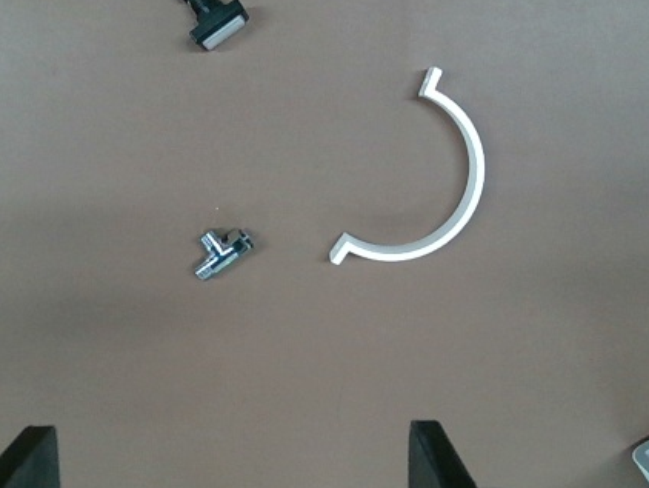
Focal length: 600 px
Query: Determine whether the spot at x=371, y=82 is positioned at a distance of less than 220 millimetres from the camera. Yes or no?
Result: No.
Query: Distance of the spot at x=129, y=356 relative to the spot at x=605, y=142?
Result: 489 millimetres.
Query: What is the direct line distance between the spot at x=306, y=485 and the spot at x=169, y=268?
Result: 264 millimetres.
Query: How far into the scene is the spot at x=129, y=356, counting from the camera?
Result: 577 millimetres.
